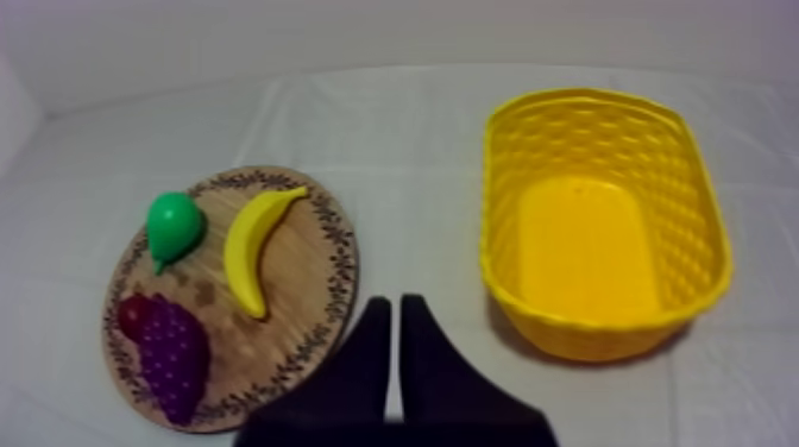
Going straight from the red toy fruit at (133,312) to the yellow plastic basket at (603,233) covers 456 millimeters.
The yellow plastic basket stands 106 millimeters high.
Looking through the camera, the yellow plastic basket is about 406 millimeters away.
